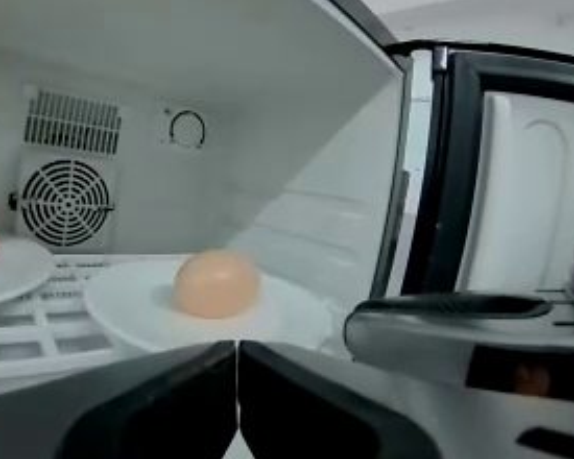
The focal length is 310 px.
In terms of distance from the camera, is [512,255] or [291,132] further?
[291,132]

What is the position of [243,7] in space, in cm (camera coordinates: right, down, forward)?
(-2.1, -12.1, 14.5)

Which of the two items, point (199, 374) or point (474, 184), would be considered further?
point (474, 184)

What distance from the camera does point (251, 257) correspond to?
33.1cm

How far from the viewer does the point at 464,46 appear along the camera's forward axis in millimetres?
200

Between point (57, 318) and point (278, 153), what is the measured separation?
0.235 metres

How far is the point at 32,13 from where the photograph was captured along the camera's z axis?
12.7cm

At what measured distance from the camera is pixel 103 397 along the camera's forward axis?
0.203ft

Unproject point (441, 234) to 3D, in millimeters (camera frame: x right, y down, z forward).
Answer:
(109, 5, 216)

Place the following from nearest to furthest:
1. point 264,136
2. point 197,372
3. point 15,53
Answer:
point 197,372
point 15,53
point 264,136

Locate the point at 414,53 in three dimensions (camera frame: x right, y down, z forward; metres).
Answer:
(0.105, -0.136, 0.222)

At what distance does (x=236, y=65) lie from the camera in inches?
8.84

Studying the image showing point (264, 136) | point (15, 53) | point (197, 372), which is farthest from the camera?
point (264, 136)

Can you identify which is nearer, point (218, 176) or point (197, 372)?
point (197, 372)

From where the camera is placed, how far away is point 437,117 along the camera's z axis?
0.702ft

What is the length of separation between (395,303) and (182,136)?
10.57 inches

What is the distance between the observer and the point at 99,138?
0.829 ft

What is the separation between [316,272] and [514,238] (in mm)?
159

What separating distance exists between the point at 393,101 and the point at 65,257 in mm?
296

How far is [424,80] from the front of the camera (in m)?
0.221

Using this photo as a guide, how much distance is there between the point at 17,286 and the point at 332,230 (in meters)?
0.230

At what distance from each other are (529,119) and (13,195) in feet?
1.346

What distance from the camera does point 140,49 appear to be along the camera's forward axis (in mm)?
194
